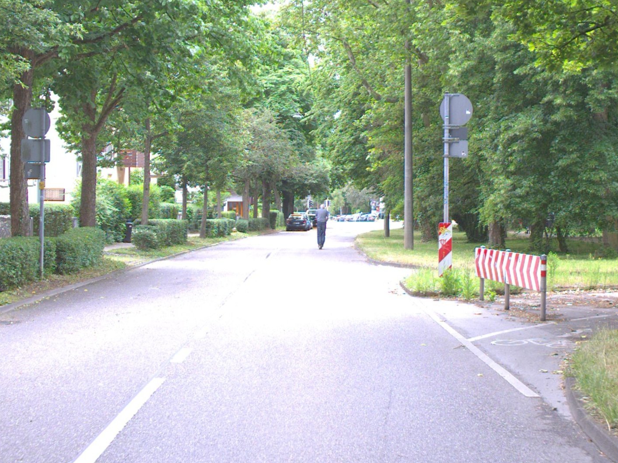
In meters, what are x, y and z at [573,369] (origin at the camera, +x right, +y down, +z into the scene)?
(2.62, 1.36, 14.76)

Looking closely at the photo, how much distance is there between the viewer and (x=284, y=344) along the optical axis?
1721 centimetres

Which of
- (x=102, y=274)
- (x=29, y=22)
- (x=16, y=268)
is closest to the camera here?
(x=29, y=22)

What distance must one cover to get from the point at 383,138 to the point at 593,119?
2851 cm

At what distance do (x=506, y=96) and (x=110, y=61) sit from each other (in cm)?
1314

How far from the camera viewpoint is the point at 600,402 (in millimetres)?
11142

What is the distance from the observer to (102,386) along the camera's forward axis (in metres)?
12.8

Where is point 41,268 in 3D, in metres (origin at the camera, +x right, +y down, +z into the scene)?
(-4.85, 0.67, 27.08)

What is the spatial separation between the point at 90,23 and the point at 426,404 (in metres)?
17.8

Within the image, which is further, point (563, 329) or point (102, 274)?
point (102, 274)

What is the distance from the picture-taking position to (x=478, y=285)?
1033 inches

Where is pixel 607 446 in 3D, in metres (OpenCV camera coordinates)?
(1.97, 1.41, 9.84)

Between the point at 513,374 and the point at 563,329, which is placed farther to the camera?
the point at 563,329

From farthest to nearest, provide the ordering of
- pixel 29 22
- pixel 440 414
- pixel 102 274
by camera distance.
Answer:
pixel 102 274
pixel 29 22
pixel 440 414

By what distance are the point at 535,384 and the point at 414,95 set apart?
44.0 m

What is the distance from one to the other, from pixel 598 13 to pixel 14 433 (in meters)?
16.3

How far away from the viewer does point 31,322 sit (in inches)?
814

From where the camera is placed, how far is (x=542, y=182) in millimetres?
41554

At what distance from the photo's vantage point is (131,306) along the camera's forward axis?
77.8 feet

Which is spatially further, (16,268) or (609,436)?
(16,268)

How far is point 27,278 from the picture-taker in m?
26.4

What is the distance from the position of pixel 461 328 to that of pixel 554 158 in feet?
75.3

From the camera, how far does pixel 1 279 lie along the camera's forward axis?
24.5m
